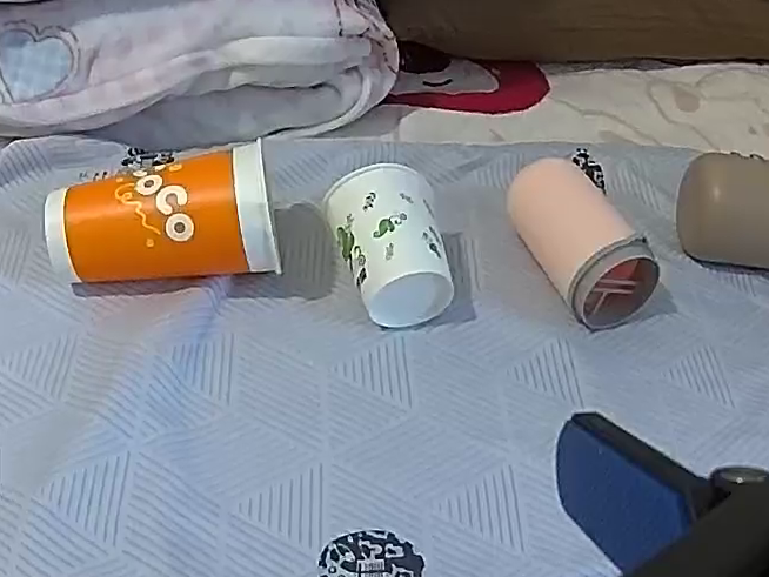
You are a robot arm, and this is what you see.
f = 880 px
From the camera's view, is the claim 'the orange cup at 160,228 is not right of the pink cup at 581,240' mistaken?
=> no
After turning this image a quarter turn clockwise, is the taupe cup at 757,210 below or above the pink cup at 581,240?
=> below
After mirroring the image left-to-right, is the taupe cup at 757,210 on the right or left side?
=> left
